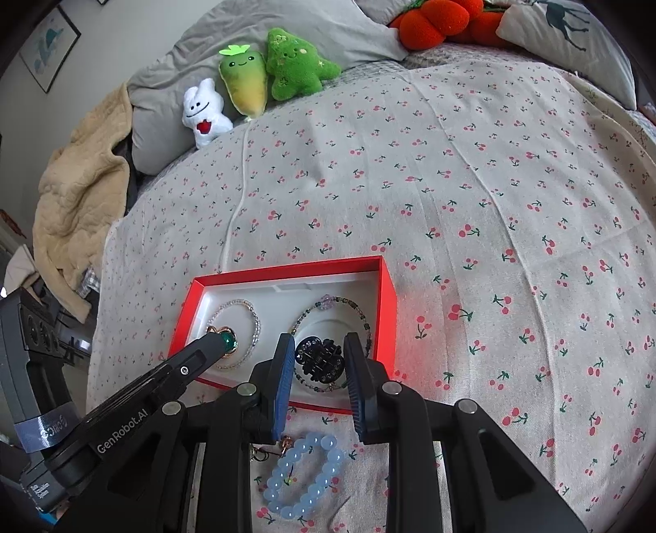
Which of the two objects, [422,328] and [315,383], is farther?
[422,328]

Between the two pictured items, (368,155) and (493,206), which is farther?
(368,155)

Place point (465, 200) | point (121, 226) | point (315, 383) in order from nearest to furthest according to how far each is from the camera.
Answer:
point (315, 383)
point (465, 200)
point (121, 226)

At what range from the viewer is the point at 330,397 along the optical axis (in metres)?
0.123

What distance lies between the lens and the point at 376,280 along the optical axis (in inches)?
6.19

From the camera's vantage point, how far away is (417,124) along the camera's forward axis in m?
0.272

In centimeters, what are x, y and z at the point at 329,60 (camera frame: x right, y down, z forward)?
(2.3, -54.4, 45.8)

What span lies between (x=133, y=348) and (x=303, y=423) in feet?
0.995

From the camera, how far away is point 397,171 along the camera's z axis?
25.5 centimetres

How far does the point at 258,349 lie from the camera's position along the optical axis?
0.586 feet

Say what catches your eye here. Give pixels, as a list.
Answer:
- green beaded bracelet [361,312]
- light blue bead bracelet [306,472]

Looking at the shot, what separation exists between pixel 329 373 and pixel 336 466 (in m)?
0.091

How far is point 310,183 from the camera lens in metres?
0.295

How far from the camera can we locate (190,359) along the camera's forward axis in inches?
5.24

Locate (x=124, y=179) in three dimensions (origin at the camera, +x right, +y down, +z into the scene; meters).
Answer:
(-0.712, -0.356, 0.657)

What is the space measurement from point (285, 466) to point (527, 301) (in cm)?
22.1

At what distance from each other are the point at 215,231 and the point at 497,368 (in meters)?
0.355

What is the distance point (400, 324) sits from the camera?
7.04 inches
